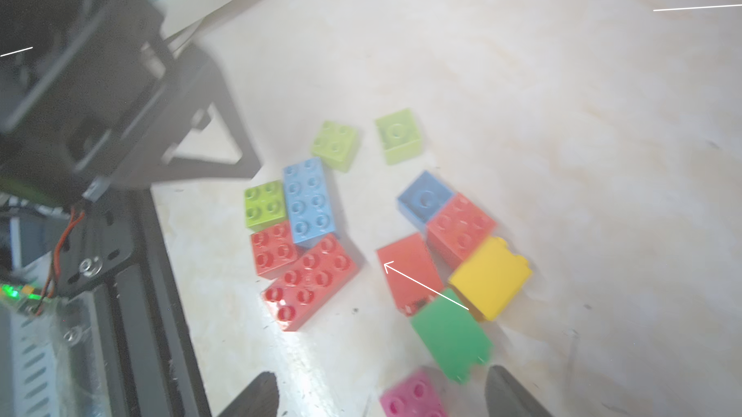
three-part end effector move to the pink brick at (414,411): right: 1.8 cm, down: 7.0 cm and forward: 3.6 cm
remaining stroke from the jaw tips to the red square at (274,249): 11.3 cm
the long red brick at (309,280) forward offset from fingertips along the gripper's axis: 9.5 cm
